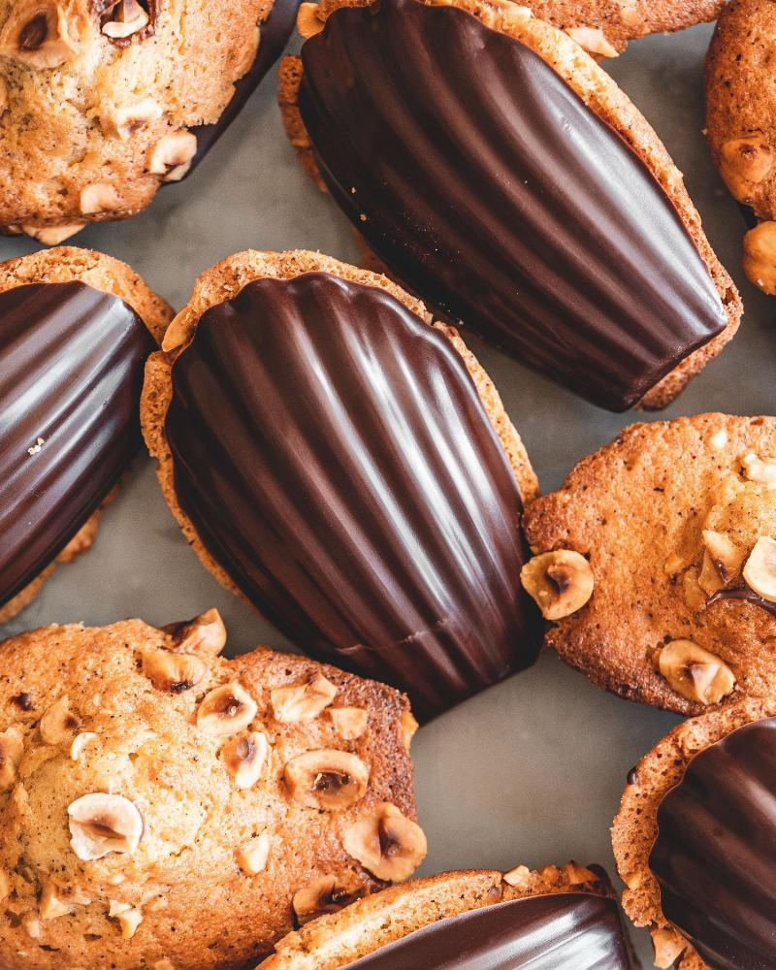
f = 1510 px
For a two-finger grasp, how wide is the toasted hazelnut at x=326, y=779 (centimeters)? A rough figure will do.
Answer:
That'd be about 1 centimeter.
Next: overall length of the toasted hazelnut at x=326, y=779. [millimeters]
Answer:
About 13 millimeters, I think.
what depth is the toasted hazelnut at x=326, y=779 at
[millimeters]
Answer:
Around 236 millimeters.
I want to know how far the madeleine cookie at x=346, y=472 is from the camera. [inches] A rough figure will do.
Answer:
9 inches or so.
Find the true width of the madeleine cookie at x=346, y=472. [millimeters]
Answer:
I'd put it at 52 millimeters.
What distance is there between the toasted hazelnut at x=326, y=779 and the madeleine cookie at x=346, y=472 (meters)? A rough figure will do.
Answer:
My estimate is 0.05 meters.
